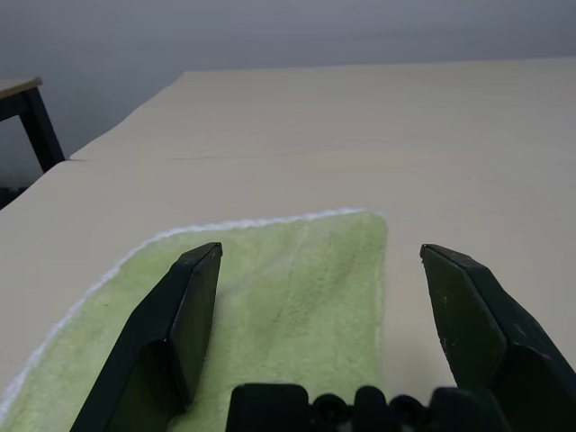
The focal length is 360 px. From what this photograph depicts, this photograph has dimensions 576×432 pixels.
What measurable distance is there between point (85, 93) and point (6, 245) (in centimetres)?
106.8

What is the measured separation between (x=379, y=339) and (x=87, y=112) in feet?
4.352

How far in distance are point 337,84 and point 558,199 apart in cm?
52.6

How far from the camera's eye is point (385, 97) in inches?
24.64

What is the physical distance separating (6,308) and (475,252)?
0.308 m

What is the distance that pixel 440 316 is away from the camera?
4.33 inches

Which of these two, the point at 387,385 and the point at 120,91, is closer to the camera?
the point at 387,385

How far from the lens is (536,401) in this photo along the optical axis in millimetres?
74

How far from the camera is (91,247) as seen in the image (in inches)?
10.71

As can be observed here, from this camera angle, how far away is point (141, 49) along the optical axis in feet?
3.313

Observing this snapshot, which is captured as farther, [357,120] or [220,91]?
[220,91]

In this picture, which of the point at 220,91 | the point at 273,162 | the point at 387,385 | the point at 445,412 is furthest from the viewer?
the point at 220,91

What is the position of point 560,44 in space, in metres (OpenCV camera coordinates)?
(0.638, -0.415, 0.826)

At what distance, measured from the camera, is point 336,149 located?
42.1cm

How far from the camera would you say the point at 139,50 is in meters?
1.014

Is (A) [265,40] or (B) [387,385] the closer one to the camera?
(B) [387,385]

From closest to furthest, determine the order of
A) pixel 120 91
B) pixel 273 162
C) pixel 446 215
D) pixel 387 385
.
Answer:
pixel 387 385 → pixel 446 215 → pixel 273 162 → pixel 120 91

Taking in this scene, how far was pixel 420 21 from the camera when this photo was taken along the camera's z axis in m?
0.830

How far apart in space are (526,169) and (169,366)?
393 mm

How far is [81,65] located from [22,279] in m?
1.094

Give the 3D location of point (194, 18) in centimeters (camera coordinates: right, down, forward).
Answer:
(-24.4, -52.9, 91.9)

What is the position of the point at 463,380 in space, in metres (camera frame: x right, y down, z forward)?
(0.046, 0.042, 0.094)

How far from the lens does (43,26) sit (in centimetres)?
103.9
